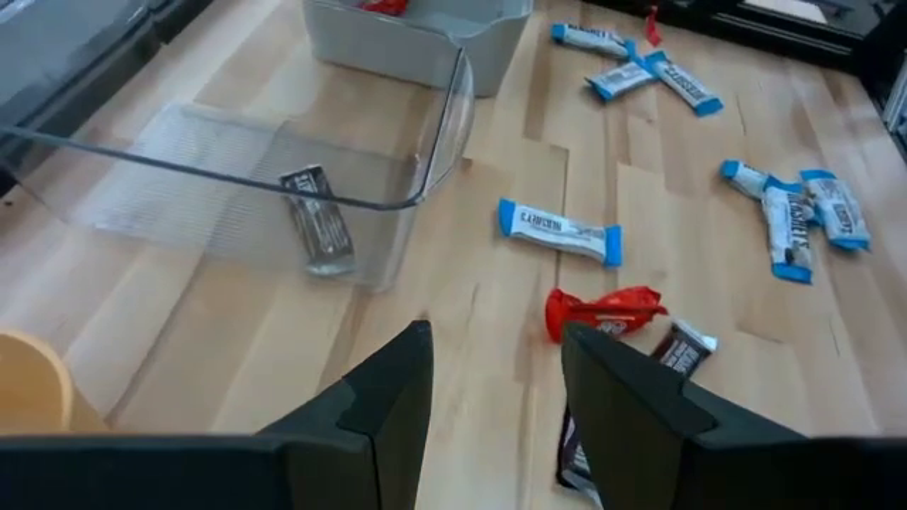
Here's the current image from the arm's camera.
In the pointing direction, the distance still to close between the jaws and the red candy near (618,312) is 166 mm.
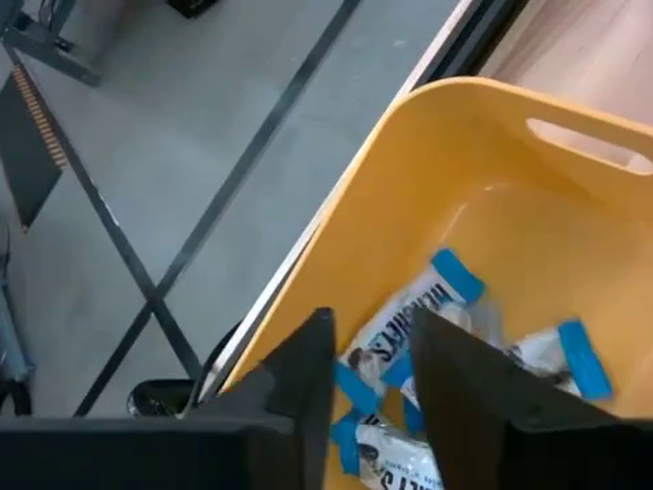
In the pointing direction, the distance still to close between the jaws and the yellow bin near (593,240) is 93 mm.
